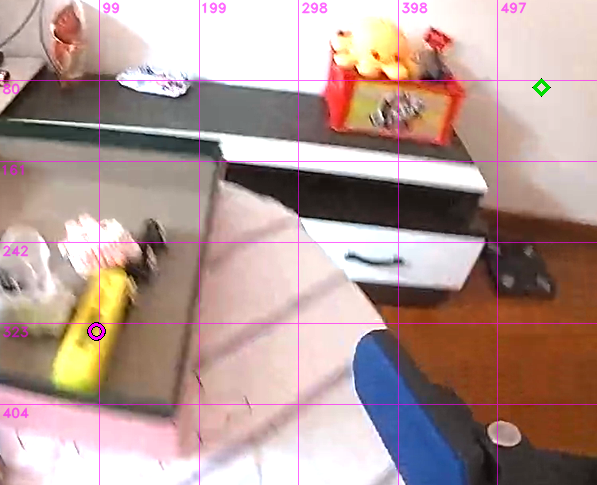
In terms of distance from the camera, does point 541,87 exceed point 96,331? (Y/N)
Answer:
Y
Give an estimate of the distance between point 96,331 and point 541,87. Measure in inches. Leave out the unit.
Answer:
60.8
